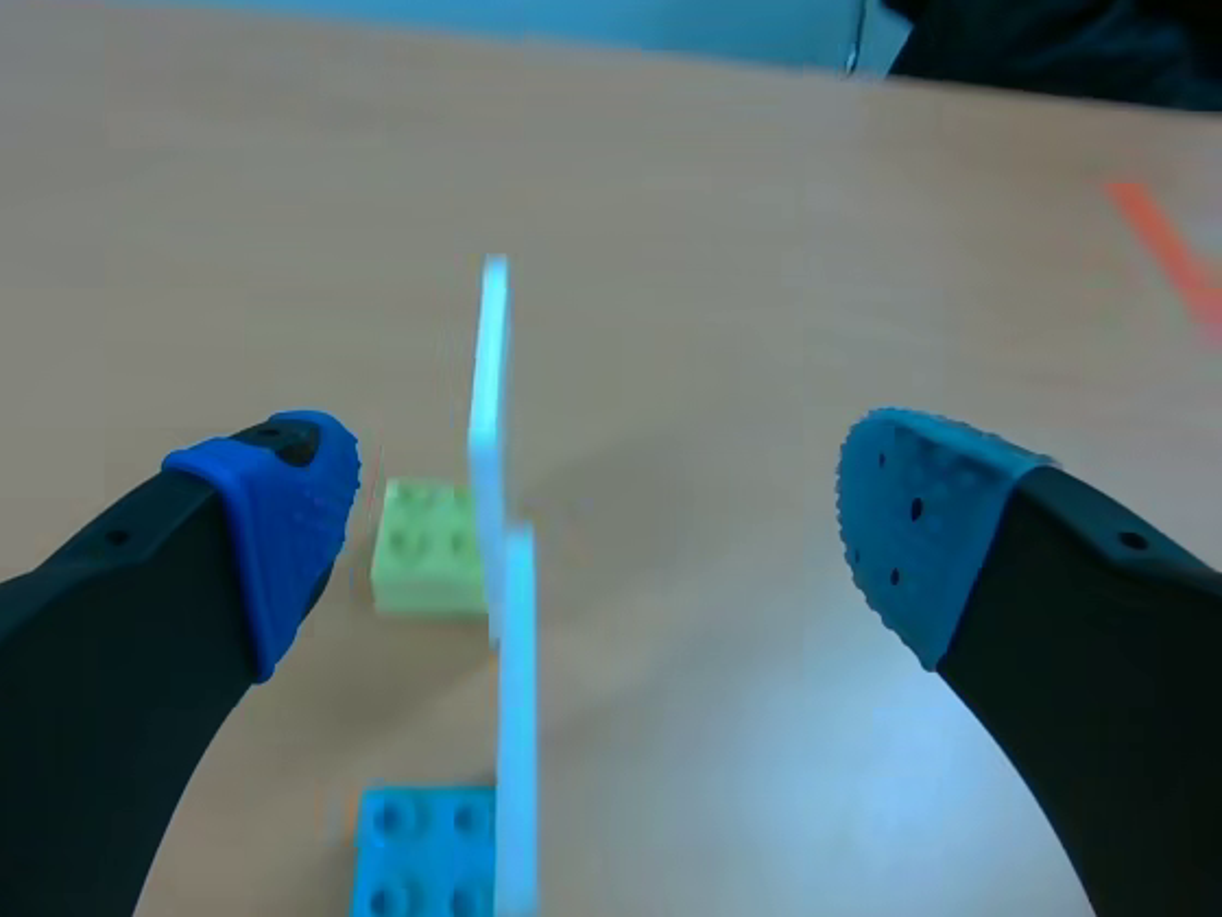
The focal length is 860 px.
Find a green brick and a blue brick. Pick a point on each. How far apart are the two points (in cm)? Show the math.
Green brick: pixel (422, 544), depth ≈ 23.2 cm
Blue brick: pixel (420, 854), depth ≈ 18.3 cm
Difference across the image ≈ 5.9 cm
Depth difference = 23.2 - 18.3 = 4.9 cm
Total distance = sqrt(difference across the image^2 + depth difference^2) = sqrt(5.9^2 + 4.9^2) = 7.7 cm
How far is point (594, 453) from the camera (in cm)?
29.4
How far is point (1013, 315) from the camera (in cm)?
35.9
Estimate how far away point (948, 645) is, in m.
0.105
